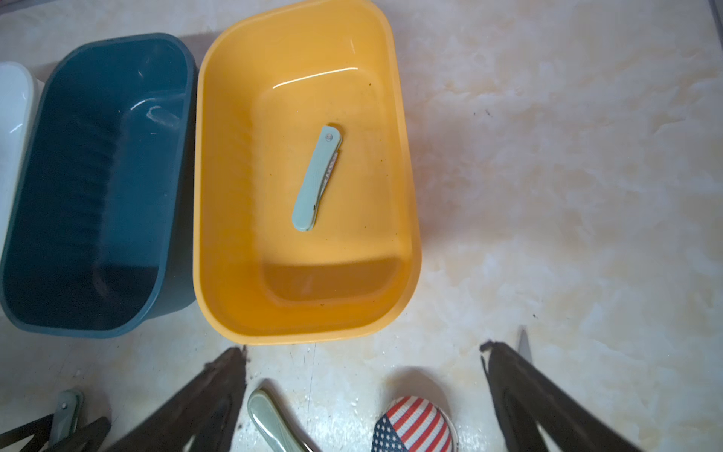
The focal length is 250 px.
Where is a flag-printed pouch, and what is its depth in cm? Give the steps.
Location: (414, 424)
Opposite edges: (375, 424), (451, 424)
Span in pixels = 451 − 375 = 76 px
Physical span ≈ 5.5 cm
Distance = focal length × physical span / span in pixels = 250 × 5.5 / 76 = 18.1 cm
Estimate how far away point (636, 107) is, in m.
0.218
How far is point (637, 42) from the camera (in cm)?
22.7
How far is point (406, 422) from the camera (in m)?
0.180
